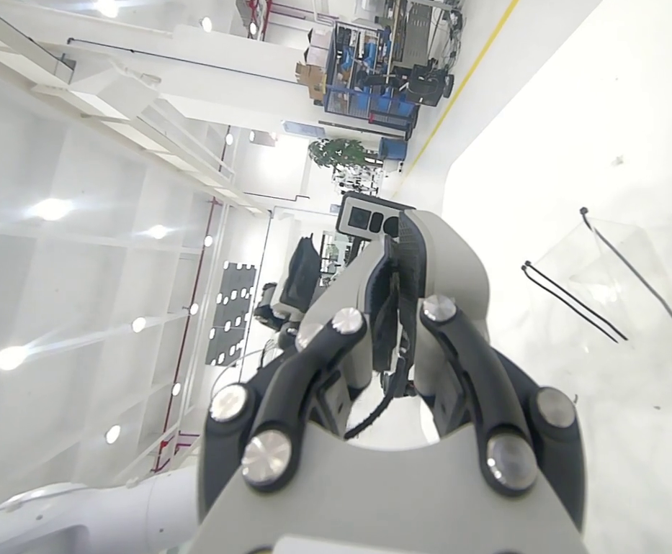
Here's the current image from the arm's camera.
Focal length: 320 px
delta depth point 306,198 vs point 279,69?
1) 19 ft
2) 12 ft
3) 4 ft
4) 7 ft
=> 4)
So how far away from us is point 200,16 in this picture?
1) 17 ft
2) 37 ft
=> 1)
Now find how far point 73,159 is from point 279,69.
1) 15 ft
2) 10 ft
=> 2)
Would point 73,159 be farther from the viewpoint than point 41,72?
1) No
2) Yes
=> 2)
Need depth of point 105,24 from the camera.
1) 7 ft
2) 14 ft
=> 2)
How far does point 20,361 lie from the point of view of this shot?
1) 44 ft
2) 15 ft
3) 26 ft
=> 2)
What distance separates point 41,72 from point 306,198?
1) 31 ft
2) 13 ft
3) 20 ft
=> 2)
